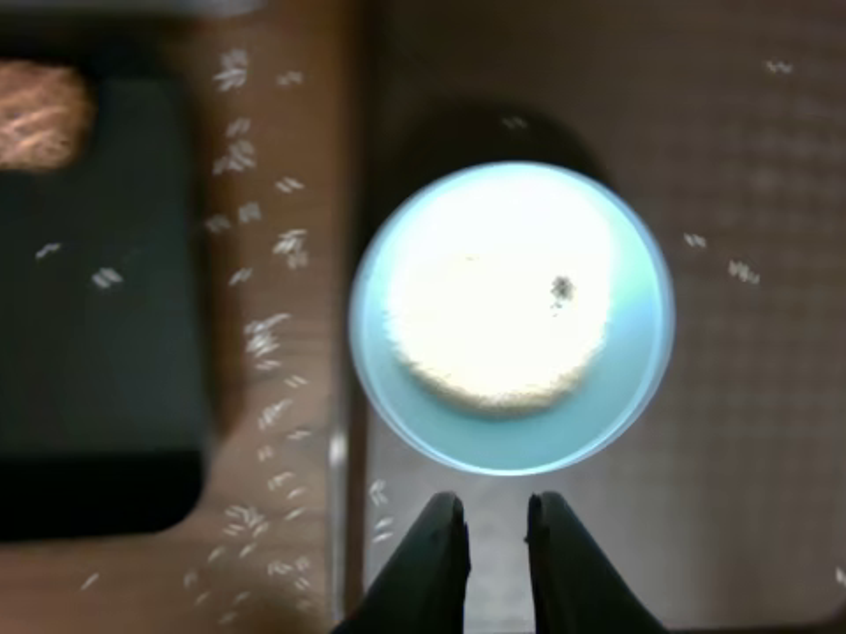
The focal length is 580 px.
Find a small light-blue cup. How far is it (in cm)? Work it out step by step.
Position in the image: (541, 441)
Edges: (512, 162), (512, 474)
Span in pixels = 474 - 162 = 312 px
Real span ≈ 12.8 cm
Distance from the camera = focal length * real span / span in pixels = 580 * 12.8 / 312 = 23.8 cm
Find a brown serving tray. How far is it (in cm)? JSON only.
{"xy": [772, 120], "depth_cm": 26.9}
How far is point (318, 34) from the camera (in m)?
0.237
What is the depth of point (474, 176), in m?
0.221
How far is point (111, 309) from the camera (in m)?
0.239
